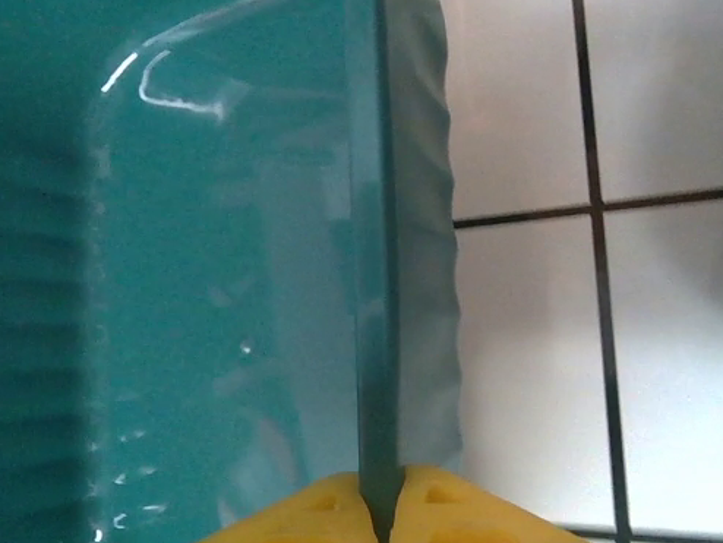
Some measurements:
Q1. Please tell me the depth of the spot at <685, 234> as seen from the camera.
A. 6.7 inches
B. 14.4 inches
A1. A

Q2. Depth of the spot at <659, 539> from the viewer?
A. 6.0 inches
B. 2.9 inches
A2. A

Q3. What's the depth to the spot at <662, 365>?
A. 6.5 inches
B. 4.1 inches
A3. A

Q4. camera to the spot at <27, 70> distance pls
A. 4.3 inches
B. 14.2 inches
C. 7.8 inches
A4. C

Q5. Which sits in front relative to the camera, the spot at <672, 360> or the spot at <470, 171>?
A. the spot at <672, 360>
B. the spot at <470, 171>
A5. A

